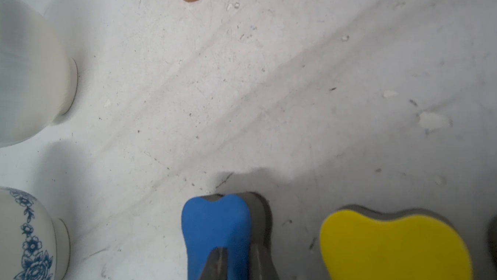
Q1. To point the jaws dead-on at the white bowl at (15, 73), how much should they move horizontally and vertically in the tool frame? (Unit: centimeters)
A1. Left by 15.4 centimeters, up by 3.8 centimeters.

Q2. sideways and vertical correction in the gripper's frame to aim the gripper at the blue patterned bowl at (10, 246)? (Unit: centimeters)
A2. Left by 14.3 centimeters, down by 4.8 centimeters.

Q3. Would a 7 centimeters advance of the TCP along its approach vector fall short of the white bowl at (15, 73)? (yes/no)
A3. Yes.

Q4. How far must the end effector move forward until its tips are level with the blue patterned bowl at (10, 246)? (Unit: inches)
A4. 1.6 inches.

